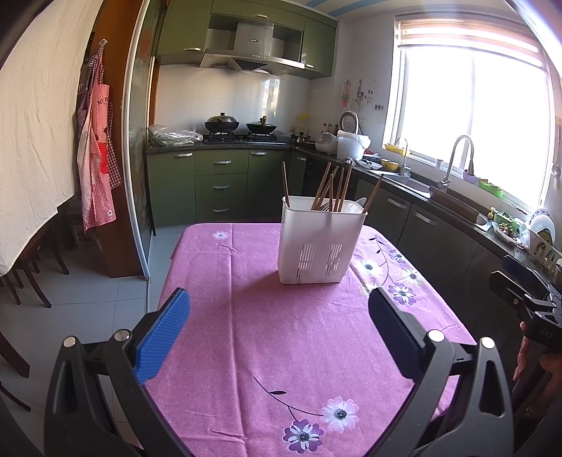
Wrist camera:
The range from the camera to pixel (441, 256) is 78 cm.
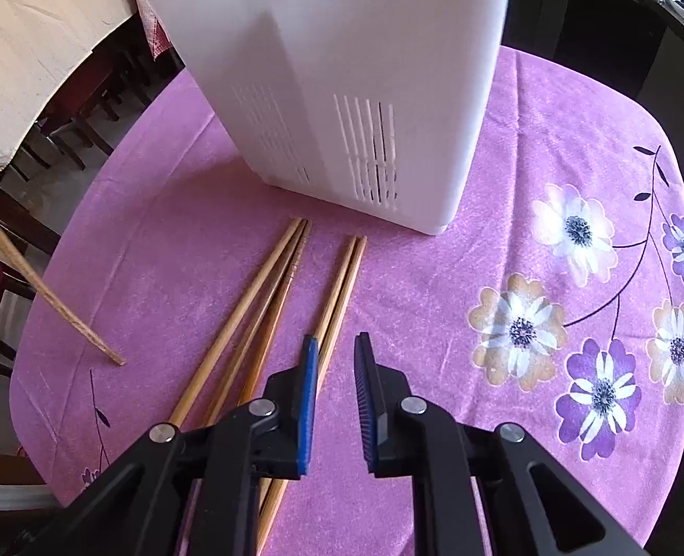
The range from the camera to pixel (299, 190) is 20 cm.
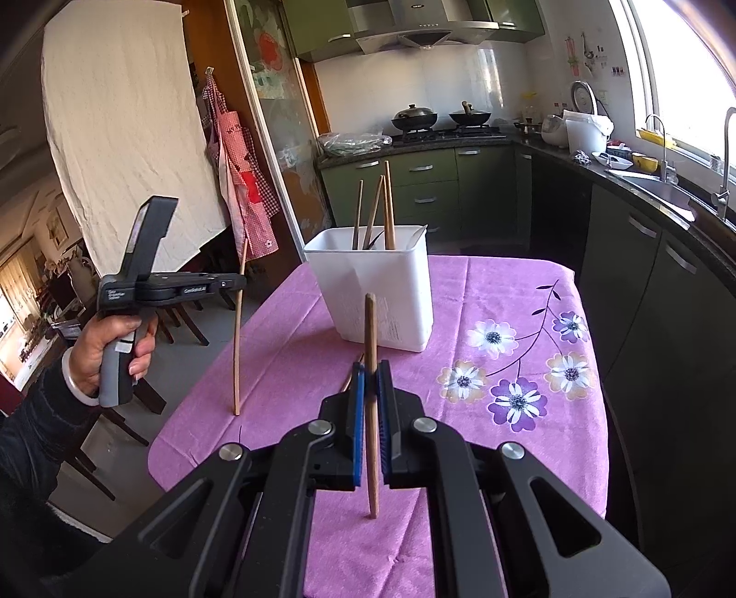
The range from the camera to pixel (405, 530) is 20 cm.
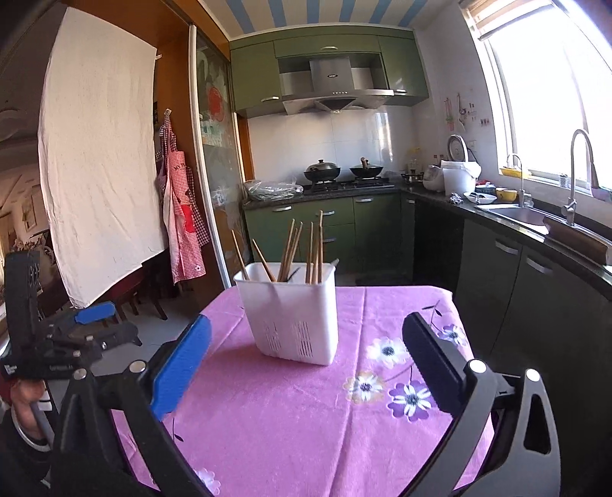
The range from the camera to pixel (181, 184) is 121 cm.
